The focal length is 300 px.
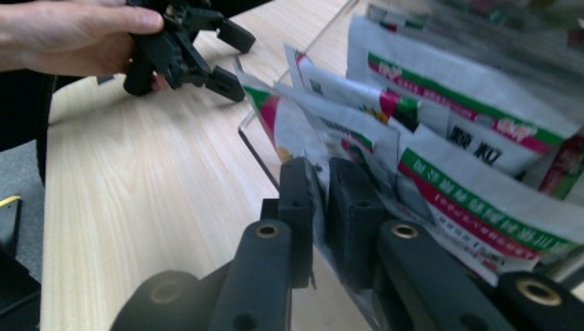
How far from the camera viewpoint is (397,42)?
0.292 ft

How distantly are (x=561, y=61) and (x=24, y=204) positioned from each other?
192.6cm

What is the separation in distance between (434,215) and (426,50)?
0.054 meters

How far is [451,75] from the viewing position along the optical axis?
82 millimetres

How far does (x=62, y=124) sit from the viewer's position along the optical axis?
330 millimetres

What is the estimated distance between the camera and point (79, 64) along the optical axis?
0.284 metres

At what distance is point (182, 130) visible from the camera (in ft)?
0.933

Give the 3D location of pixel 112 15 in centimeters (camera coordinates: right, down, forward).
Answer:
(-14.5, -12.1, 24.1)

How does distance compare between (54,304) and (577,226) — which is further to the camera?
(54,304)

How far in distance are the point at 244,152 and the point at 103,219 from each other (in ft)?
0.397

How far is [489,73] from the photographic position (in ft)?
0.248

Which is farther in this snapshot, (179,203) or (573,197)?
(179,203)

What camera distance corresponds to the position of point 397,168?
0.344ft

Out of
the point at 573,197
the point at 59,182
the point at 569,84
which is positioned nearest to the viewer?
the point at 569,84

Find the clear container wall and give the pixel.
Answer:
(258,148)

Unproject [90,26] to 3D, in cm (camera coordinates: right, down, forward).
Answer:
(-16.5, -11.3, 24.3)

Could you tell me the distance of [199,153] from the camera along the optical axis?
0.850ft

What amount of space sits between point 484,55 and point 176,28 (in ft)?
0.858
